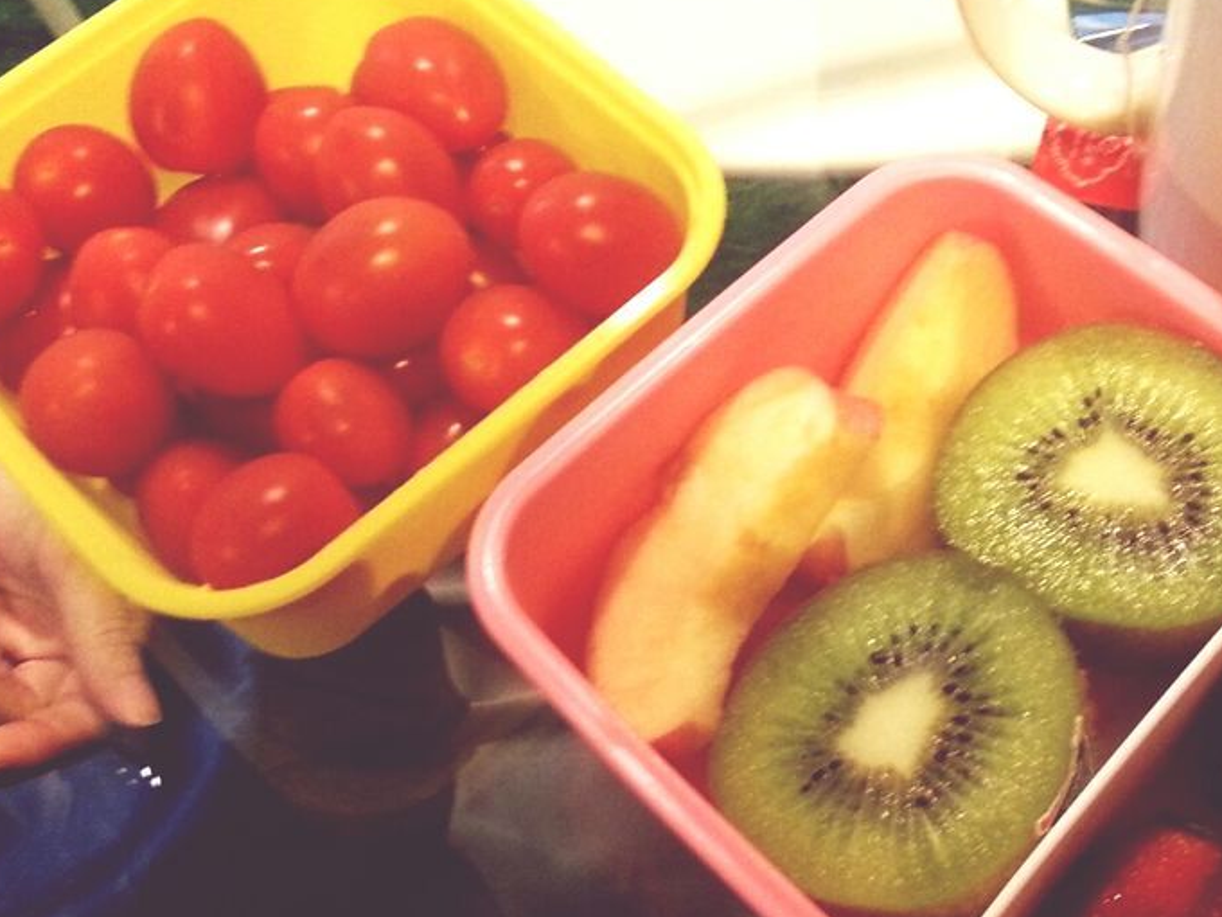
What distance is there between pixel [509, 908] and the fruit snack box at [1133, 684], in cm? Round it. 10 cm.
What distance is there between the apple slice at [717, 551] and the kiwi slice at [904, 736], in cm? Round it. 3 cm.
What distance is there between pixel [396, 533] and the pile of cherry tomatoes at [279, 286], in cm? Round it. 6 cm.
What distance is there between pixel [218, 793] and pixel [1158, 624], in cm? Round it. 14 cm.
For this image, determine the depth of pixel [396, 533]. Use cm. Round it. 29 cm.
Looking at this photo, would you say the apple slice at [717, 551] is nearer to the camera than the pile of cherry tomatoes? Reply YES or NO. YES.
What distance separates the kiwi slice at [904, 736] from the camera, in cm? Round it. 27 cm.
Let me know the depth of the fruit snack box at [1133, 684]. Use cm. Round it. 29 cm.
